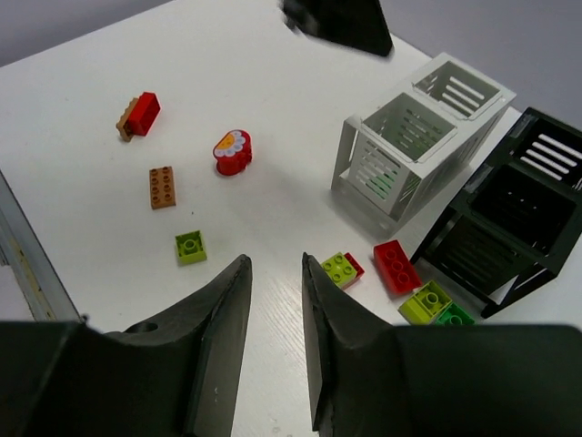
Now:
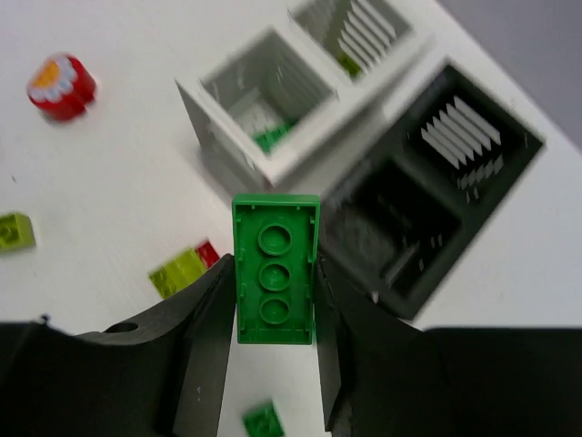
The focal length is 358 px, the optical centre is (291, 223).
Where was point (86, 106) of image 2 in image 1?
[246, 165]
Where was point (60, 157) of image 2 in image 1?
[226, 199]
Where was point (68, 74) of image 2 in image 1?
[241, 141]
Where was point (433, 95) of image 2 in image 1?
[527, 125]
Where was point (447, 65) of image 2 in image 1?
[532, 109]
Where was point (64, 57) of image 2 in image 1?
[238, 132]
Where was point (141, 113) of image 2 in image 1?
[285, 169]
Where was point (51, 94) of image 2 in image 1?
[229, 152]
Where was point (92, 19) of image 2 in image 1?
[248, 114]
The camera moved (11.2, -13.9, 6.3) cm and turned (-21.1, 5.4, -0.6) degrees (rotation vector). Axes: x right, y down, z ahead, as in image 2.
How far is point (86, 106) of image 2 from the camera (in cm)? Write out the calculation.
Match in image 1: (246, 165)
Lens distortion: small
With the camera's turn undone = (246, 165) rotated by (21.1, -5.4, 0.6) degrees = (203, 10)
Parallax in x = 203 - 86 = 117 px
Pixels from centre = 203 - 291 = -88 px
Depth = (focal length * move right - pixels from centre * move ahead) / parallax = (358 * 11.2 - (-88) * 6.3) / 117 = (4009.6 - (-554.4)) / 117 = 4564 / 117 = 39.0 cm
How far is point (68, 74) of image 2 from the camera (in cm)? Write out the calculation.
Match in image 1: (241, 141)
Lens distortion: small
With the camera's turn undone = (241, 141) rotated by (21.1, -5.4, 0.6) degrees = (195, -23)
Parallax in x = 195 - 68 = 127 px
Pixels from centre = 195 - 291 = -96 px
Depth = (focal length * move right - pixels from centre * move ahead) / parallax = (358 * 11.2 - (-96) * 6.3) / 127 = (4009.6 - (-604.8)) / 127 = 4614.4 / 127 = 36.3 cm
